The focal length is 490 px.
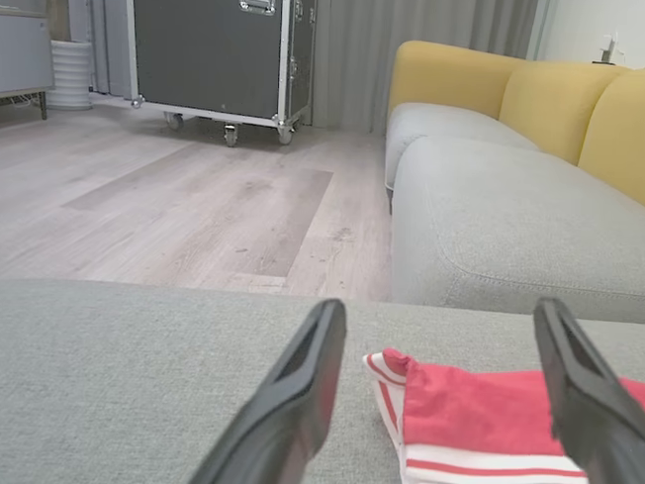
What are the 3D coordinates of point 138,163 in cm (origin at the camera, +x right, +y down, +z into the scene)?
(-71.0, -30.6, 215.6)

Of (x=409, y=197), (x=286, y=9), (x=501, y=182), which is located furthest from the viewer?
(x=286, y=9)

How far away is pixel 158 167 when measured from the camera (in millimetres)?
2132

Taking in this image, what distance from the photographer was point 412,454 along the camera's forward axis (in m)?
0.21

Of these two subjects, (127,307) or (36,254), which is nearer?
(127,307)

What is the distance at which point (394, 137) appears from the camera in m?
1.91

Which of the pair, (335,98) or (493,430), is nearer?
(493,430)

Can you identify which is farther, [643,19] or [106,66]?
[106,66]

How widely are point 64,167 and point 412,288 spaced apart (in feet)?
5.63

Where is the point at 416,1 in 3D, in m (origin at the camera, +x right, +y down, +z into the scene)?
(0.633, -1.617, 3.284)

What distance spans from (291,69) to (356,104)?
1.02 meters

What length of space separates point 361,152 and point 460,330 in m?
2.58

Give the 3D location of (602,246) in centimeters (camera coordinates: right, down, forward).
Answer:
(40.4, 0.4, 63.8)

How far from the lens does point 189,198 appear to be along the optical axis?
1815 mm

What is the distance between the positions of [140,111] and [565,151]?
2.54 metres

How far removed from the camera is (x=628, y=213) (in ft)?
2.78

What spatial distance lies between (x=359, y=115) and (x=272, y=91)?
46.38 inches

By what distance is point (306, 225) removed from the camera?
167.4 cm

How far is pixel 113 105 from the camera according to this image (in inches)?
130.14

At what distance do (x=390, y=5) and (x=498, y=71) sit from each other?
44.44 inches

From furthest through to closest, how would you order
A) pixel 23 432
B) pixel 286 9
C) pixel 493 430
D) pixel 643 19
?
pixel 286 9 → pixel 643 19 → pixel 23 432 → pixel 493 430

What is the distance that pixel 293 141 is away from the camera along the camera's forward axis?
117.11 inches

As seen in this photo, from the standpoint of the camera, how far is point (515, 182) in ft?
3.09
